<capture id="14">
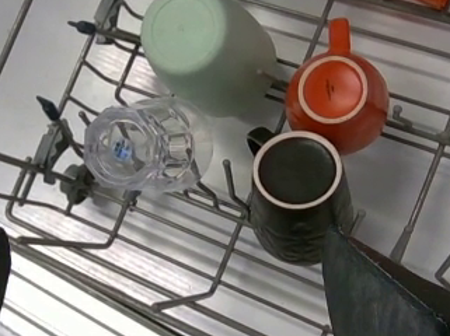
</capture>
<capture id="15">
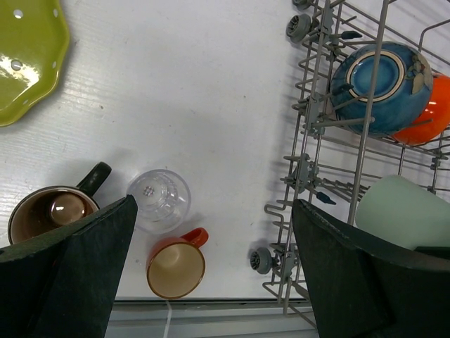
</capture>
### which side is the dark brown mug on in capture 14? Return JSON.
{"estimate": "right"}

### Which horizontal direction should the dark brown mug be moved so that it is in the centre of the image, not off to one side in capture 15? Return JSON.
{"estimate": "right"}

